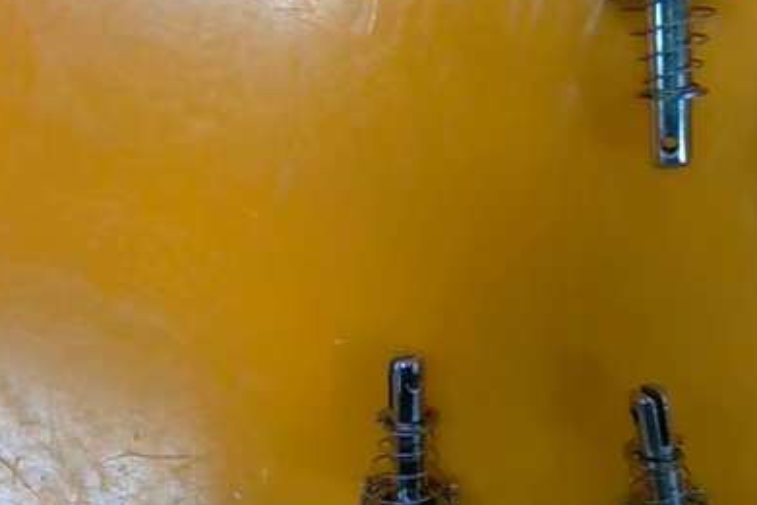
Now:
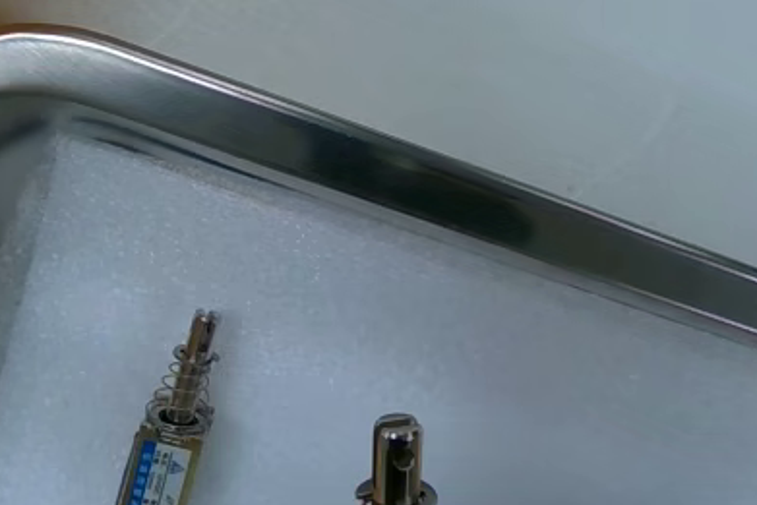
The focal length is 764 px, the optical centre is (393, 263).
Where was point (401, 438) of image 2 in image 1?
moved
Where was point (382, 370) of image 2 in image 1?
out of view
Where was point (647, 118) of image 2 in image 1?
out of view
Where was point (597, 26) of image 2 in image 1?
out of view
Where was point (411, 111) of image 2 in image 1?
out of view
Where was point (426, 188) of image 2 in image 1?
out of view
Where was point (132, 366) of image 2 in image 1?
out of view
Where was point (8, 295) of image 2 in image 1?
out of view
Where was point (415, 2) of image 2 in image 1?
out of view
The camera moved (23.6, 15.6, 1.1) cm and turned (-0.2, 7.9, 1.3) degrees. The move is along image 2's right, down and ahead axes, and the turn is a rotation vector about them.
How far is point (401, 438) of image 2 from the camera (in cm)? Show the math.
Match in image 1: it moved, so can't triangulate
Depth ≈ 9.0 cm
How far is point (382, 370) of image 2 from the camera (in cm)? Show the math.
Match in image 1: out of view, so can't triangulate
Depth ≈ 17.1 cm
